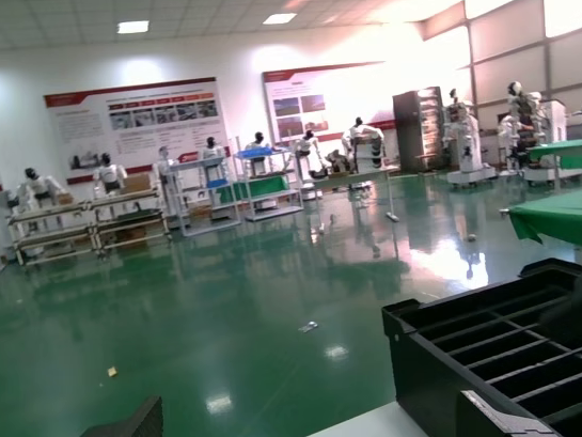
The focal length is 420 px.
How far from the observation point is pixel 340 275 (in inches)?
143.79

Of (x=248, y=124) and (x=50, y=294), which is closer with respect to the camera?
(x=50, y=294)

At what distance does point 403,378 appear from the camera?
0.605m

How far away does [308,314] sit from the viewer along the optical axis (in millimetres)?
2988

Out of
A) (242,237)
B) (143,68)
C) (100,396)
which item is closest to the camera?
(100,396)

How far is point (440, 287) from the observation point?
302.6 centimetres

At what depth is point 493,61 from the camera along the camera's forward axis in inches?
307.45

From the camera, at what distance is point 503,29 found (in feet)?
24.641

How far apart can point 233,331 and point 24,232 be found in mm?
5103

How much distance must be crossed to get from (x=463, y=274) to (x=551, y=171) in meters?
3.205

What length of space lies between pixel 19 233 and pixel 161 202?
218.8 cm

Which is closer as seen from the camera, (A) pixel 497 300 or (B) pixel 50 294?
(A) pixel 497 300

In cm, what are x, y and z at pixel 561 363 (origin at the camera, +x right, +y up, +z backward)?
(32.3, -17.3, -48.8)

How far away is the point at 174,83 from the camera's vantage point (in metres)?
7.595

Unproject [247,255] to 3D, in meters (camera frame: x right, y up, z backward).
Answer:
(-0.502, -0.431, -4.827)

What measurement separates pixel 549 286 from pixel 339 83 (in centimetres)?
834.5

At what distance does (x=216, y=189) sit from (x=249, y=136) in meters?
1.648

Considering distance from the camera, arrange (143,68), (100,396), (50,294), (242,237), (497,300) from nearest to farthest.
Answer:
(497,300)
(100,396)
(50,294)
(242,237)
(143,68)

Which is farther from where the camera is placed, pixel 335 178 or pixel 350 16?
pixel 350 16

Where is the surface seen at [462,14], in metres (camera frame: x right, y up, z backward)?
(3.362, 3.988, -8.198)

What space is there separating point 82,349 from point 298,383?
180.9 centimetres

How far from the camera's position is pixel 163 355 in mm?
2748

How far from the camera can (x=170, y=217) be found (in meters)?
6.935
